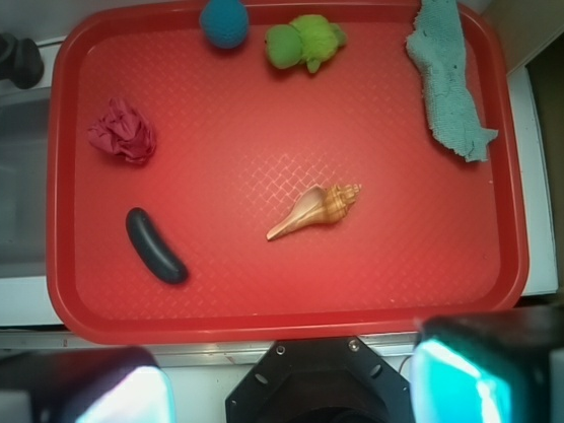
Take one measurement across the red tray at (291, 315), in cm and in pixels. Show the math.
Physical size ≈ 40.5 cm
Opposite edges: (48, 176), (516, 160)
Size in pixels = √((516 − 48)² + (176 − 160)²) = 468 px
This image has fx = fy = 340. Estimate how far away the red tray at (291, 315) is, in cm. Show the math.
Distance from the camera = focal length × physical size ÷ size in pixels = 340 × 40.5 ÷ 468 = 29.4 cm
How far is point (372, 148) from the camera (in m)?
0.296
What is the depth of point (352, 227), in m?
0.291
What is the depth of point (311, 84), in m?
0.298
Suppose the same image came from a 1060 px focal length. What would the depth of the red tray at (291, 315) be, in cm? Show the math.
Distance from the camera = focal length × physical size ÷ size in pixels = 1060 × 40.5 ÷ 468 = 91.7 cm
